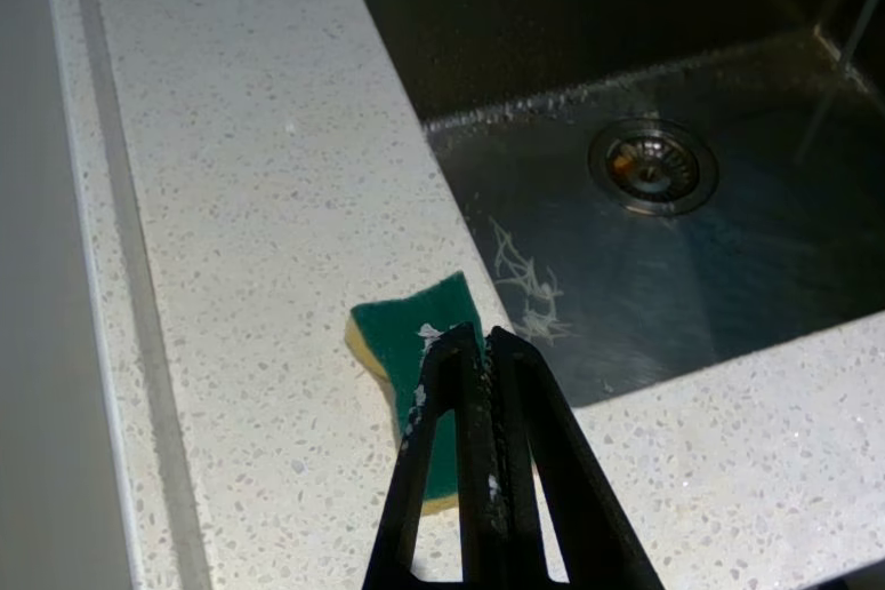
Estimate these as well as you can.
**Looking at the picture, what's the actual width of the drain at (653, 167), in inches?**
4.3 in

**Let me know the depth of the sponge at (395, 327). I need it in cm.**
31.2 cm

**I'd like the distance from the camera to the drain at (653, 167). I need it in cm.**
65.5 cm

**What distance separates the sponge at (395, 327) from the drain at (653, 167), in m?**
0.438 m

